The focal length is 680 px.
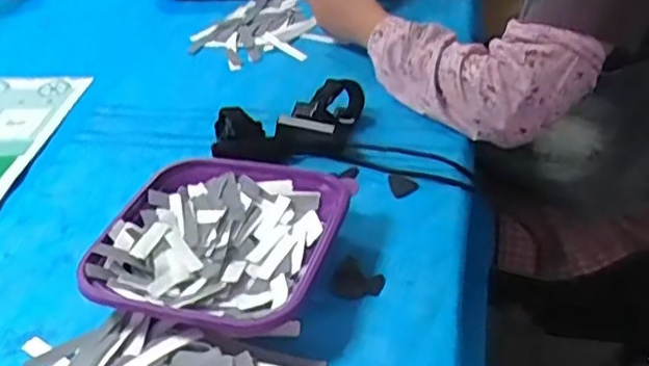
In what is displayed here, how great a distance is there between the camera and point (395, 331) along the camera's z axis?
1.666 feet

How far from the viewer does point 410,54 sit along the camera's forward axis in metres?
0.749

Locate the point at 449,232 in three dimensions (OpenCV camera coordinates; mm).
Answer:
(109, 43, 592)

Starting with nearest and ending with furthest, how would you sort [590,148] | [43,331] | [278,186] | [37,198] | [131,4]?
[43,331]
[278,186]
[37,198]
[590,148]
[131,4]

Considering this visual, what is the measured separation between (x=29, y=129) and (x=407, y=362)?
1.694 feet

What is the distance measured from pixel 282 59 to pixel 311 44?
51 mm

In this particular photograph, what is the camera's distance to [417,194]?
64.4 centimetres

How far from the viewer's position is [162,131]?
2.508ft

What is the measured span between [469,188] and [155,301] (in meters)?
0.318

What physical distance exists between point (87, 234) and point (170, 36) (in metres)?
0.450

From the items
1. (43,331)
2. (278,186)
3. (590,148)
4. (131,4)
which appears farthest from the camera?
(131,4)

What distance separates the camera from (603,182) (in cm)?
84.5

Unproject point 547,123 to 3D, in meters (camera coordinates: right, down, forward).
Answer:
(0.236, -0.063, 0.718)

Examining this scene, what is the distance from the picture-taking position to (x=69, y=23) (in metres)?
1.036

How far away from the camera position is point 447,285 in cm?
53.8

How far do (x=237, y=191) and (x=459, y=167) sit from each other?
0.716ft

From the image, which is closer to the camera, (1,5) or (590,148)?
(590,148)

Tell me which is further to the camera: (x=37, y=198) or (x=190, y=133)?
(x=190, y=133)

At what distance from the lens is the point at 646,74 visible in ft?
2.594

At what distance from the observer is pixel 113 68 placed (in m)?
0.899

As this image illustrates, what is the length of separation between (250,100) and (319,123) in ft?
0.520

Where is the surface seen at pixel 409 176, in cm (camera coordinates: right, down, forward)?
(8.3, -0.7, 66.5)

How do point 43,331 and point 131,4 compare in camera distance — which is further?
point 131,4
